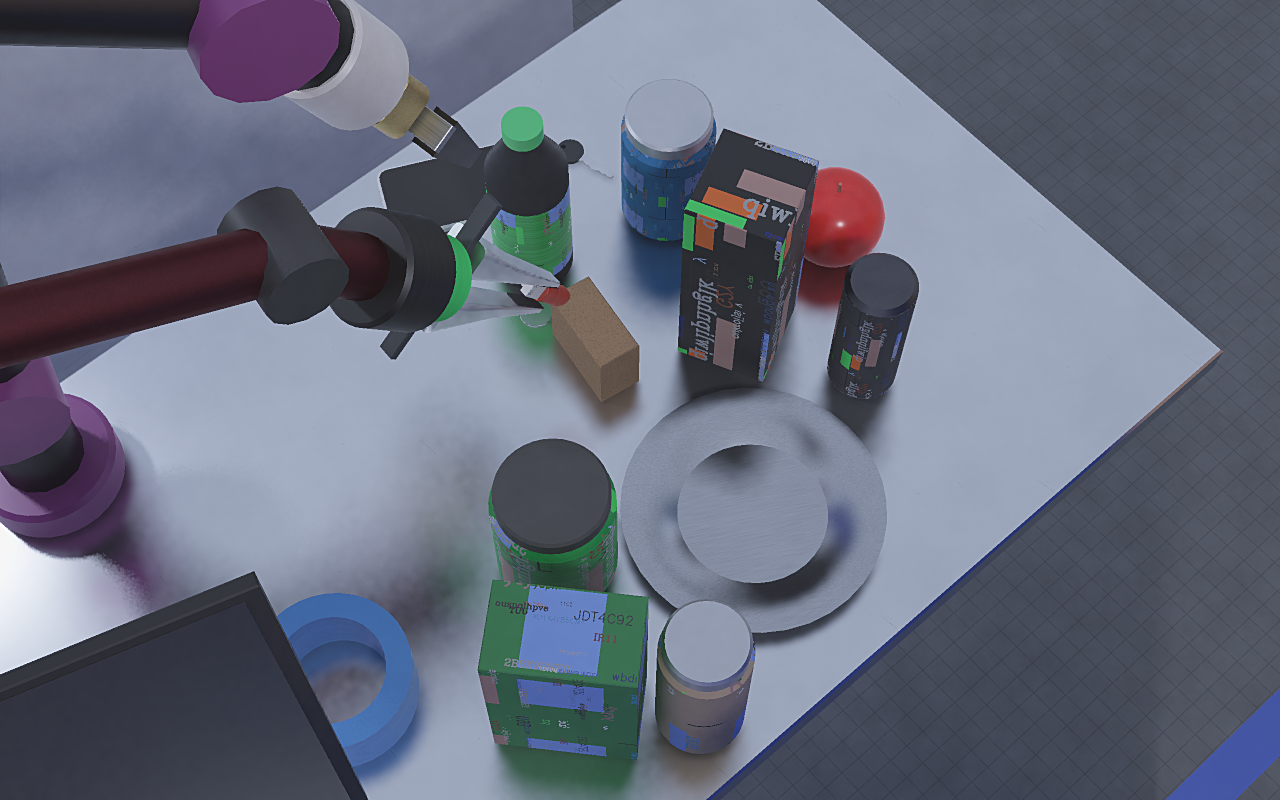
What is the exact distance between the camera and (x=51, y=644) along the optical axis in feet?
4.229

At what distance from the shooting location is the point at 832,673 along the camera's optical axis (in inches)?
50.45

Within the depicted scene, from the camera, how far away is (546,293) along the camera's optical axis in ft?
4.110

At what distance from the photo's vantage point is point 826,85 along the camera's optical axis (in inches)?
59.68

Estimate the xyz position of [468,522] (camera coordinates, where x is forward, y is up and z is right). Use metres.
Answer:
(1.333, -0.090, -0.127)

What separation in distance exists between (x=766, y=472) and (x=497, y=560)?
21.4 centimetres

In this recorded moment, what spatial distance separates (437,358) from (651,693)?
1.033ft

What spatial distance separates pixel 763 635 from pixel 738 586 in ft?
0.130

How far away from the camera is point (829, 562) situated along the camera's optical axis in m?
1.310

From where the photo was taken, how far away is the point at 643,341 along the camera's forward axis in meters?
1.403

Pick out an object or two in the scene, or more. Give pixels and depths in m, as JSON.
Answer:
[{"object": "box", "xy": [744, 252], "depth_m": 1.238}]

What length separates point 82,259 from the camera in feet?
5.618

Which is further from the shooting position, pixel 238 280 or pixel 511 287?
pixel 511 287

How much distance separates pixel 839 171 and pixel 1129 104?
1355mm

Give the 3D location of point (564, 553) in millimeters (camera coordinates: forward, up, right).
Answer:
(1209, -103, -51)

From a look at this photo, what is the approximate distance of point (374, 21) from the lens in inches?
42.29

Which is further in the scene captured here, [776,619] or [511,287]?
[511,287]
